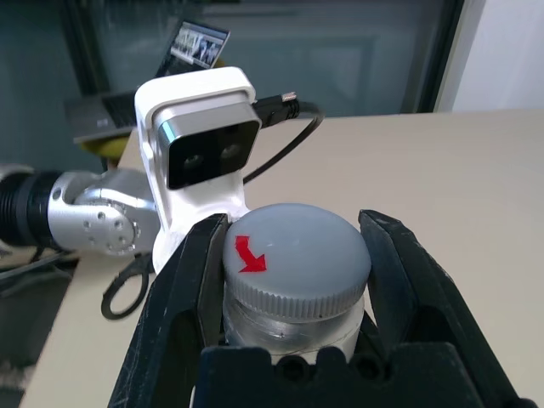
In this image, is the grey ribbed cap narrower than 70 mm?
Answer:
yes
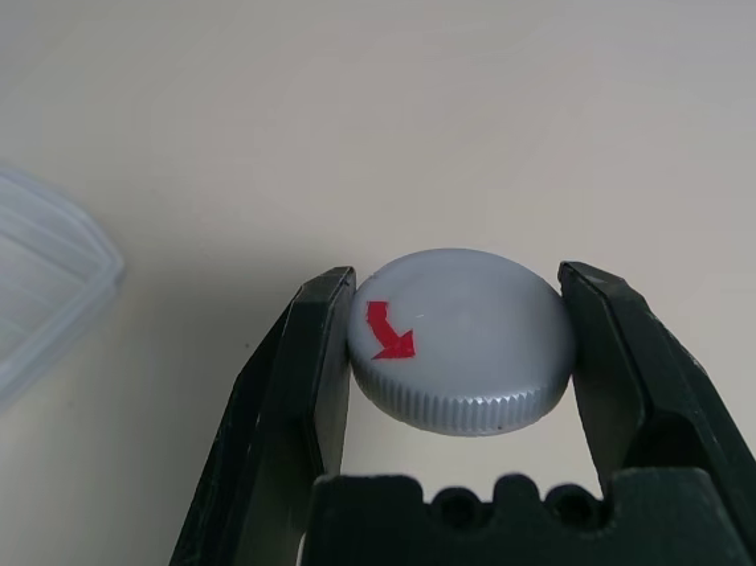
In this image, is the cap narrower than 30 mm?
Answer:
no
